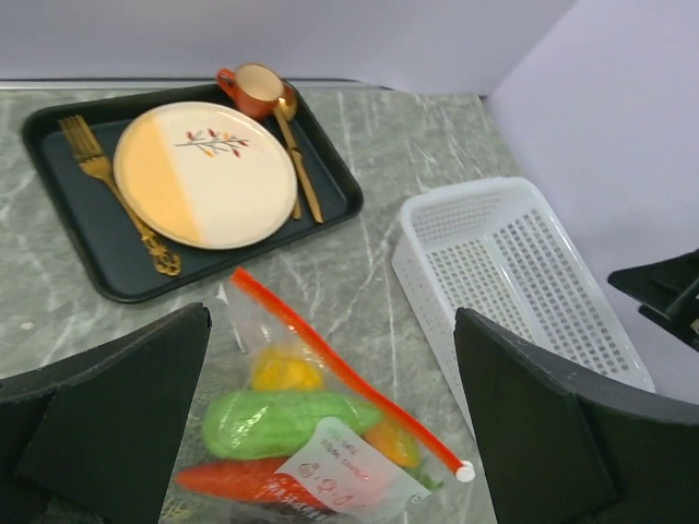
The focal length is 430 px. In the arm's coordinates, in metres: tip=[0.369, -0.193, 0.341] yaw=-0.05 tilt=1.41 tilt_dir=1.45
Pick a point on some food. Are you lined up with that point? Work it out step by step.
Food: at (248, 425)
Where the gripper would land if it went straight down: (233, 407)
Gap right in the image: about 0.011 m
Gap up in the image: about -0.011 m
Image right, in the arm's axes = (cos(yaw), sin(yaw)) = (cos(-0.05), sin(-0.05)) = (0.999, -0.050)
Image up, in the arm's axes = (-sin(yaw), cos(yaw)) = (0.050, 0.999)
Move = gap right * image right + gap up * image up = 0.011 * (0.999, -0.050) + (-0.011) * (0.050, 0.999) = (0.010, -0.012) m
Goal = tip + move = (0.369, -0.193) + (0.010, -0.012) = (0.379, -0.205) m
Distance to move = sqrt(0.010^2 + (-0.012)^2) = 0.016 m
Lined up (within 0.02 m)? 0.016 < 0.02, so yes
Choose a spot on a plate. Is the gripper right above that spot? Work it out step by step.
Plate: at (208, 177)
Where the gripper would land if it went straight down: (233, 407)
Gap right in the image: about -0.049 m
Gap up in the image: about 0.286 m
Image right, in the arm's axes = (cos(yaw), sin(yaw)) = (cos(-0.05), sin(-0.05)) = (0.999, -0.050)
Image up, in the arm's axes = (-sin(yaw), cos(yaw)) = (0.050, 0.999)
Move = gap right * image right + gap up * image up = -0.049 * (0.999, -0.050) + 0.286 * (0.050, 0.999) = (-0.035, 0.288) m
Goal = tip + move = (0.369, -0.193) + (-0.035, 0.288) = (0.334, 0.095) m
Distance to move = sqrt((-0.035)^2 + 0.288^2) = 0.290 m
Lined up (within 0.02 m)? 0.290 >= 0.02, so no
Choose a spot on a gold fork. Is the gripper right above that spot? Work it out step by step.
Gold fork: at (89, 153)
Where the gripper would land if it went straight down: (233, 407)
Gap right in the image: about -0.176 m
Gap up in the image: about 0.275 m
Image right, in the arm's axes = (cos(yaw), sin(yaw)) = (cos(-0.05), sin(-0.05)) = (0.999, -0.050)
Image up, in the arm's axes = (-sin(yaw), cos(yaw)) = (0.050, 0.999)
Move = gap right * image right + gap up * image up = -0.176 * (0.999, -0.050) + 0.275 * (0.050, 0.999) = (-0.162, 0.284) m
Goal = tip + move = (0.369, -0.193) + (-0.162, 0.284) = (0.207, 0.091) m
Distance to move = sqrt((-0.162)^2 + 0.284^2) = 0.327 m
Lined up (within 0.02 m)? 0.327 >= 0.02, so no
